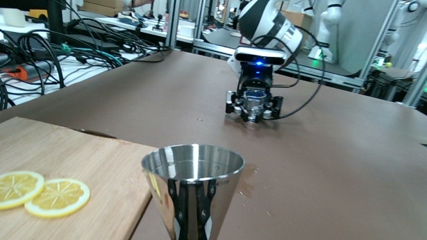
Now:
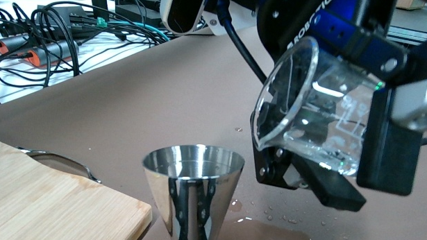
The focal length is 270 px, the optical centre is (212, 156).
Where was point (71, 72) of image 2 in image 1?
[58, 85]
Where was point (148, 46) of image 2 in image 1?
[107, 68]
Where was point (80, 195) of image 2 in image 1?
[125, 147]
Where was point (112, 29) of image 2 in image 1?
[75, 54]
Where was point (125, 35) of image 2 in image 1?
[85, 59]
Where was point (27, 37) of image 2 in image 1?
[7, 56]
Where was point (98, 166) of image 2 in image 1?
[121, 138]
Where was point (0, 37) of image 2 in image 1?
out of view
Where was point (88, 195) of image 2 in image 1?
[130, 147]
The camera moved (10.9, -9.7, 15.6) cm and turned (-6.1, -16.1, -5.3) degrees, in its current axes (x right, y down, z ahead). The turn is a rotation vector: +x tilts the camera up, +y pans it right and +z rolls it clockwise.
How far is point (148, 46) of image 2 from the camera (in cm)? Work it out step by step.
Match in image 1: (107, 68)
Lens distortion: small
With the camera's turn undone = (107, 68) rotated by (6.1, 16.1, 5.3) degrees = (195, 36)
Disparity in x = 195 − 148 = 47 px
Pixels from centre = 195 − 212 = -17 px
Depth = (focal length × move right − pixels from centre × move ahead) ÷ disparity = (270 × 10.9 − (-17) × 15.6) ÷ 47 = (2943 − (-265.2)) ÷ 47 = 3208.2 ÷ 47 = 68.3 cm
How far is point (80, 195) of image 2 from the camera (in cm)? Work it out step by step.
Match in image 1: (125, 147)
Lens distortion: small
With the camera's turn undone = (125, 147) rotated by (6.1, 16.1, 5.3) degrees = (206, 115)
Disparity in x = 206 − 80 = 126 px
Pixels from centre = 206 − 212 = -6 px
Depth = (focal length × move right − pixels from centre × move ahead) ÷ disparity = (270 × 10.9 − (-6) × 15.6) ÷ 126 = (2943 − (-93.6)) ÷ 126 = 3036.6 ÷ 126 = 24.1 cm
